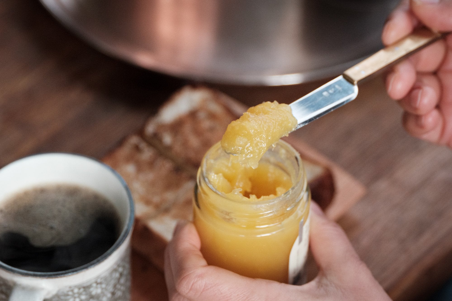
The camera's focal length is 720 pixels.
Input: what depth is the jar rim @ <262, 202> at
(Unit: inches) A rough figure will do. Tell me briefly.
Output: The depth of the jar rim @ <262, 202> is 14 in.
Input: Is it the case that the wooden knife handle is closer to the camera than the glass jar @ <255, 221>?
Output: no
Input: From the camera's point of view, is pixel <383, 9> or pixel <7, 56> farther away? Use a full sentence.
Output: Of pixel <7, 56> and pixel <383, 9>, the more remote from the camera is pixel <7, 56>.
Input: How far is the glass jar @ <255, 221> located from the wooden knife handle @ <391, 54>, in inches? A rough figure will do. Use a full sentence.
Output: The real-world distance between the glass jar @ <255, 221> and the wooden knife handle @ <391, 54> is approximately 6 in.
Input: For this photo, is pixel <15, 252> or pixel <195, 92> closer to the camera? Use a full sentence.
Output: Weighing pixel <15, 252> against pixel <195, 92> for camera distance, the nearer is pixel <15, 252>.
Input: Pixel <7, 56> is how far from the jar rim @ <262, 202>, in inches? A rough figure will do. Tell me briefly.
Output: Straight-line distance, the jar rim @ <262, 202> to pixel <7, 56>: 15 in.
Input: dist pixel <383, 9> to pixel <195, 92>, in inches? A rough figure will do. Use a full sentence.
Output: The direct distance between pixel <383, 9> and pixel <195, 92> works out to 6 in.
